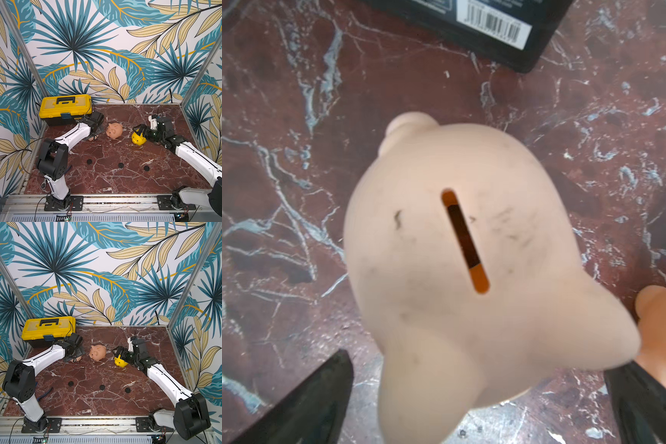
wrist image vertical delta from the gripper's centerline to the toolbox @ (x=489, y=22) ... 11.3 centimetres up
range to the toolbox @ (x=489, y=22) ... 14.1 centimetres
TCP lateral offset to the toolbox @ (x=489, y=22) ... 0.7 centimetres right
